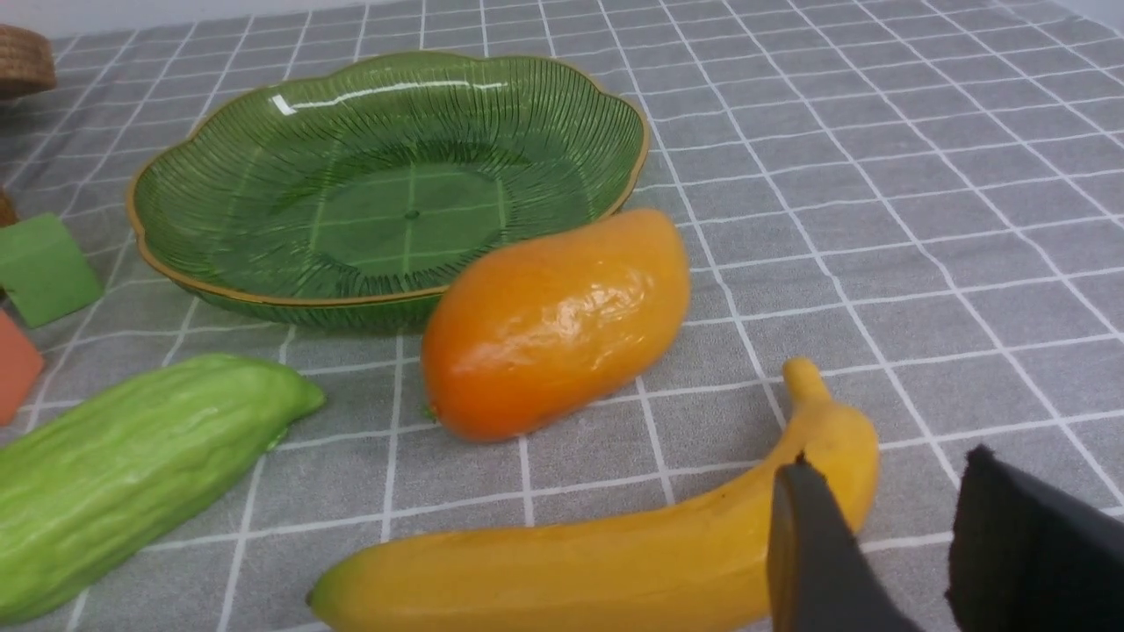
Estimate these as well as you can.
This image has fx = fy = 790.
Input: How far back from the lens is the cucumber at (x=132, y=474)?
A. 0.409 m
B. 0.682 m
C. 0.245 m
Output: C.
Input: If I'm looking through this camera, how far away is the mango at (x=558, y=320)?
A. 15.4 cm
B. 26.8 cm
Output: B.
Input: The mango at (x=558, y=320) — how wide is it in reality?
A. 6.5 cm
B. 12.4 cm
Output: A.
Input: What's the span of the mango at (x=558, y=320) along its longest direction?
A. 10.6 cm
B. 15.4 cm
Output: A.
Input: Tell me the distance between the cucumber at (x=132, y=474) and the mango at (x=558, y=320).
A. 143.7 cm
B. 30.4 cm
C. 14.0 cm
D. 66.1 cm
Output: C.
